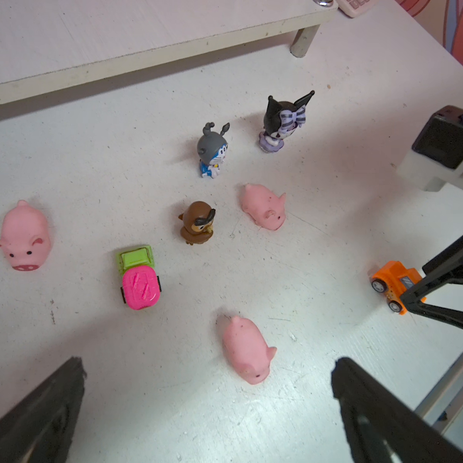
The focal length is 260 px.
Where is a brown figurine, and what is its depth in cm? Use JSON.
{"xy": [196, 230], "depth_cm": 21.4}
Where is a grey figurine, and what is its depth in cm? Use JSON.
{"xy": [212, 143], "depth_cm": 24.0}
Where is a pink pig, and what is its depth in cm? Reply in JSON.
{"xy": [24, 243], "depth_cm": 19.2}
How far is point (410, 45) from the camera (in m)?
0.46
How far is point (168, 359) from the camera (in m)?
0.20
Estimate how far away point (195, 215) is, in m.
0.21
